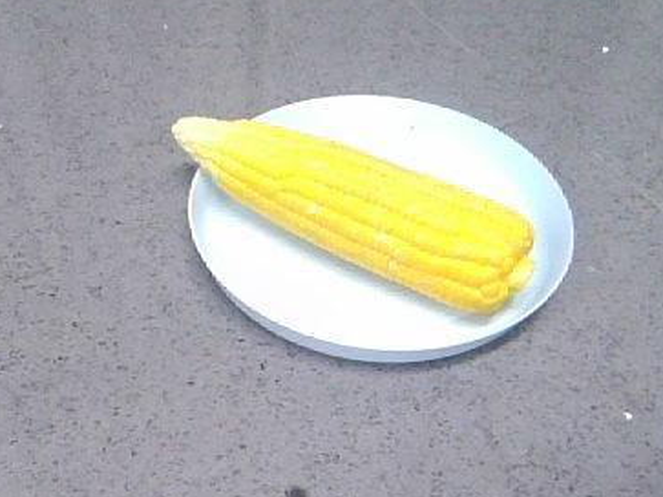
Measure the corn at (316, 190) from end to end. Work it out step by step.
True span ~ 18.1 cm
Opposite edges: (174, 133), (529, 275)
Span in pixels = sqrt((529 - 174)**2 + (275 - 133)**2) = 382 px
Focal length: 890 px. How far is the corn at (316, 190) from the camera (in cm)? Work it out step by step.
Distance from the camera = focal length * true span / span in pixels = 890 * 18.1 / 382 = 42.2 cm
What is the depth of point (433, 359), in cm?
38.9
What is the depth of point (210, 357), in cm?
39.9
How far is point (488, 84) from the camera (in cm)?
53.1
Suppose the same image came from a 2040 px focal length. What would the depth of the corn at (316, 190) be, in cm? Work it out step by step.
Distance from the camera = focal length * true span / span in pixels = 2040 * 18.1 / 382 = 96.7 cm
